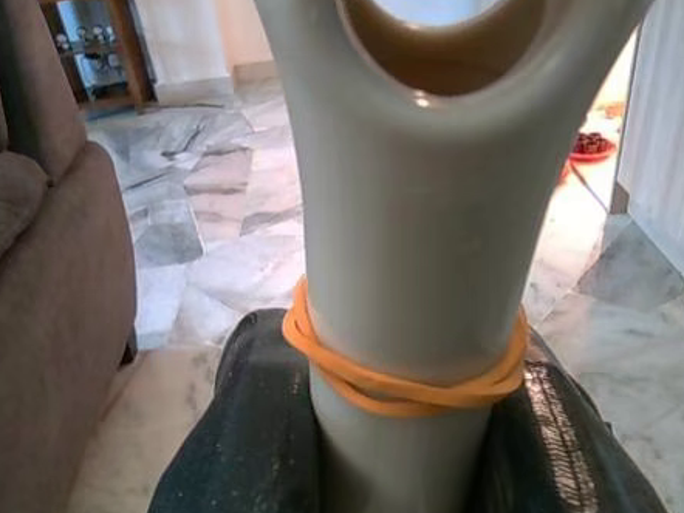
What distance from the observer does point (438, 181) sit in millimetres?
77

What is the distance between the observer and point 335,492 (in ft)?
0.235

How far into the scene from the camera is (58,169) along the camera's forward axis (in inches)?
40.74

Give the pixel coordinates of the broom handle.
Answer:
[403,315]

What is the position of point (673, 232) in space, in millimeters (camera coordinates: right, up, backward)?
(732, 52, -1399)

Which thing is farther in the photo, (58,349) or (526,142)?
(58,349)

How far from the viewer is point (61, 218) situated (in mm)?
983

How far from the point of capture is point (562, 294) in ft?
4.685

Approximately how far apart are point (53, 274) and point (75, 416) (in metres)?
0.222

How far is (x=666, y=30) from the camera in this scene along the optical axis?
136.8 centimetres

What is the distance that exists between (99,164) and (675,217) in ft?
3.936

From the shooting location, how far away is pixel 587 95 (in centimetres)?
7.9

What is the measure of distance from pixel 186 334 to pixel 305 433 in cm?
145.4

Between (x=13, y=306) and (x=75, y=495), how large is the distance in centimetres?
44.3

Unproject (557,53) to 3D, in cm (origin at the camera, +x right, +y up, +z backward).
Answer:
(2.5, 2.4, -7.5)

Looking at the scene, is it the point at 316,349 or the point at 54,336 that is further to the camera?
the point at 54,336

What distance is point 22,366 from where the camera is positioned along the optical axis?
84.1 cm
